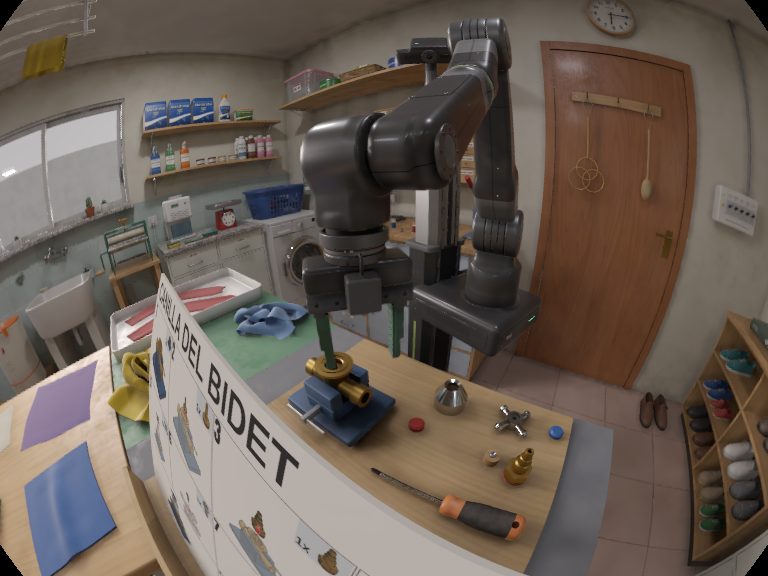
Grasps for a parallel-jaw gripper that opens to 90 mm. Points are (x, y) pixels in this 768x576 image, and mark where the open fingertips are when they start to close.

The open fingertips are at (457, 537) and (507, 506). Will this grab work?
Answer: Yes

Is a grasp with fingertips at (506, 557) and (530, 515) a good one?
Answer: No

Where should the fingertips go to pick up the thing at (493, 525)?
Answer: [[443, 532], [470, 492]]

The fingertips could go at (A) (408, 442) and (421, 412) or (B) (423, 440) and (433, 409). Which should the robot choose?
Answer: A

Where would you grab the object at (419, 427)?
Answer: [[400, 425], [431, 427]]

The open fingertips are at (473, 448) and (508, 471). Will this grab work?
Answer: No

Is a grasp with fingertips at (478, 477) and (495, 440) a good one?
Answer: Yes

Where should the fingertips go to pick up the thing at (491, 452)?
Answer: [[479, 472], [500, 447]]

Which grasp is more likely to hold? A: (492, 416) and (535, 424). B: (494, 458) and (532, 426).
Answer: A

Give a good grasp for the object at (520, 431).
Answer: [[496, 441], [532, 412]]

